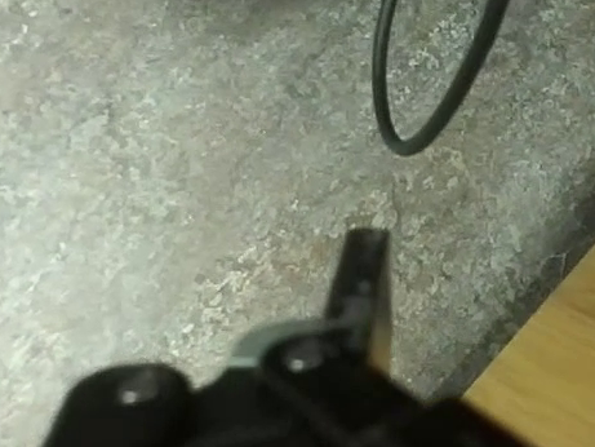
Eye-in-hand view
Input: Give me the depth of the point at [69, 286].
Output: The point at [69, 286] sits about 90.5cm away.
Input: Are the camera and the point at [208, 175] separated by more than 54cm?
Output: yes
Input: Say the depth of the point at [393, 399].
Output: The point at [393, 399] sits about 10.5cm away.
